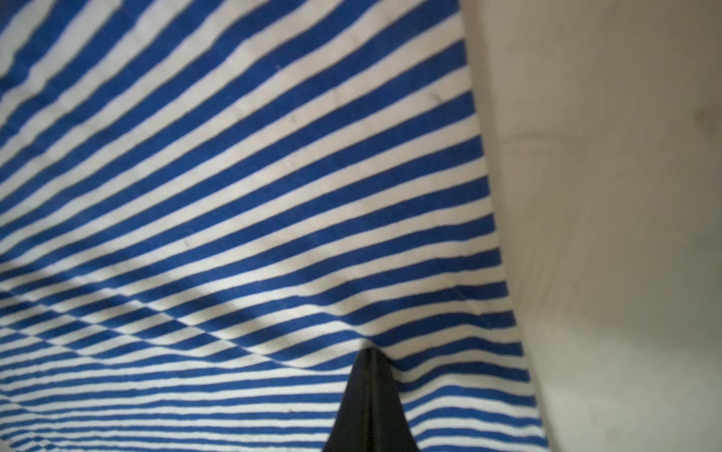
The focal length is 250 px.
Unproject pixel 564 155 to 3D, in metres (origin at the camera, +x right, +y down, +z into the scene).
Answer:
(0.048, -0.015, 0.062)

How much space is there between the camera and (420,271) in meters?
0.079

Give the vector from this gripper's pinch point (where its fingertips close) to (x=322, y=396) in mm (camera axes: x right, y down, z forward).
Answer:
(-19, 20, 13)

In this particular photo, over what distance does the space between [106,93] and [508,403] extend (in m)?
0.157

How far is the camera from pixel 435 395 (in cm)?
9.3

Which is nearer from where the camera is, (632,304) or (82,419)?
(632,304)

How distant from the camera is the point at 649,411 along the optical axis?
7.8 centimetres

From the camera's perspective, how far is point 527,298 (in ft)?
0.248

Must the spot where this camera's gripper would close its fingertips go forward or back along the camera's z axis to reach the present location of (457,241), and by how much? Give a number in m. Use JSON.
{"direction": "back", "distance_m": 0.021}

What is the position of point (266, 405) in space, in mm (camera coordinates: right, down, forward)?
(-47, 79, 115)

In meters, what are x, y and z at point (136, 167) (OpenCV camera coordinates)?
(-0.075, -0.016, 0.081)

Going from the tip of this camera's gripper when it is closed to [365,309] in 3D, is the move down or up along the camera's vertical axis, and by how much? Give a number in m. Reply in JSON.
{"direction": "up", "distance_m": 0.022}

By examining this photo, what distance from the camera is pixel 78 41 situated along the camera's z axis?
69 mm

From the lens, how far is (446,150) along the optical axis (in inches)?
2.58

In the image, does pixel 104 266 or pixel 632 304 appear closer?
pixel 632 304

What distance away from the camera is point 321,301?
0.089 metres

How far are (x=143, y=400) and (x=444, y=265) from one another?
0.552 ft

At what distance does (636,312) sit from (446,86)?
78 mm

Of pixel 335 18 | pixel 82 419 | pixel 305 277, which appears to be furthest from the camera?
pixel 82 419

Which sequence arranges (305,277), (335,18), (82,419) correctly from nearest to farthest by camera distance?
(335,18)
(305,277)
(82,419)

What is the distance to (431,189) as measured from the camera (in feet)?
0.229

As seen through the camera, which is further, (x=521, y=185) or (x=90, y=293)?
(x=90, y=293)

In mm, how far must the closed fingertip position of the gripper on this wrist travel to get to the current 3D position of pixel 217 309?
61

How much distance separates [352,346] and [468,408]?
0.047 metres

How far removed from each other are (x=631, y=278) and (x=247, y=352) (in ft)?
0.433

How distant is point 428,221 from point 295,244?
0.141ft

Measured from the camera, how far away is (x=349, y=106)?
6.4 centimetres
